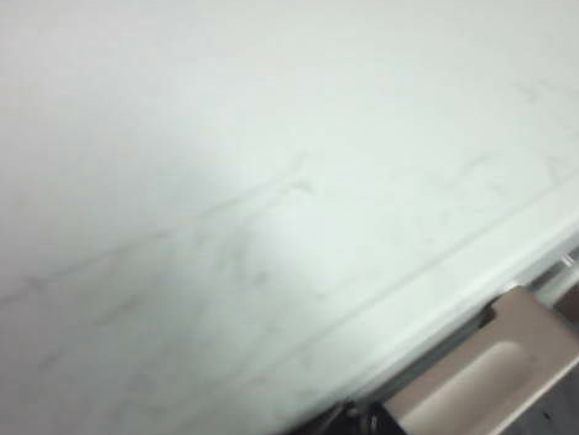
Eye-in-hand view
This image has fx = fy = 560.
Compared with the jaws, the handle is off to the right.
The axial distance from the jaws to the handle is 0.6 centimeters.
